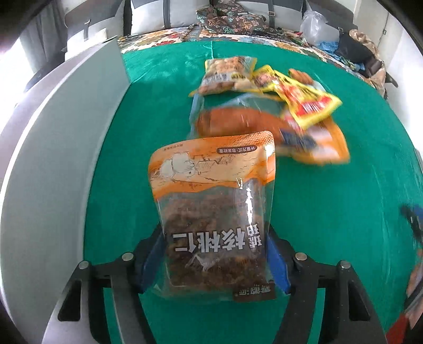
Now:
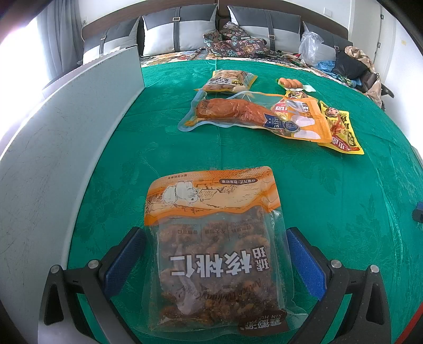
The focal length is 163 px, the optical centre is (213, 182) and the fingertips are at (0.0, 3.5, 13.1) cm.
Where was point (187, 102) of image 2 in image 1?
[181, 109]
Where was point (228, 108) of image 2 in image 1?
[237, 124]
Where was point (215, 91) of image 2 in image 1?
[214, 93]
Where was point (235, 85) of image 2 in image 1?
[236, 81]
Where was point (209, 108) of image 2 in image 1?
[213, 124]
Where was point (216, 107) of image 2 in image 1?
[222, 123]
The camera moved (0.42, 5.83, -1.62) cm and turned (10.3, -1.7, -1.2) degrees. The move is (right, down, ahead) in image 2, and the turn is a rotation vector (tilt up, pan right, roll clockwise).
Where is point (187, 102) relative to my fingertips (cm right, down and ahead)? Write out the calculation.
Same point in image 1: (181, 109)
Lens distortion: small
With the camera's turn undone = (181, 109) rotated by (-10.3, 1.7, 1.2) degrees = (189, 142)
Shift in y = 142 − 102 = 40 px
Pixels from centre = 142 − 182 = -40 px
Depth = (focal length × move down − pixels from centre × move ahead) / shift = (163 × 5.83 − (-40) × (-1.62)) / 40 = (950.29 − 64.8) / 40 = 885.49 / 40 = 22.1 cm
Right of the camera ≈ -3.9 cm
Down from the camera ≈ -11.9 cm
From the fingertips = (right, down, depth) − fingertips = (-3.9, -11.9, 22.1) − (0.0, 3.5, 13.1) = (-3.9, -15.4, 9.0) cm
Between the fingers? no
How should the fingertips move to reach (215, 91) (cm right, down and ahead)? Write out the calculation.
Same point in image 1: (214, 93)
Lens distortion: too large to triangulate
Depth ≈ 22.1 cm
Right of the camera ≈ 0.3 cm
Down from the camera ≈ -13.9 cm
From the fingertips = (right, down, depth) − fingertips = (0.3, -13.9, 22.1) − (0.0, 3.5, 13.1) = (0.3, -17.4, 9.0) cm
Between the fingers? no
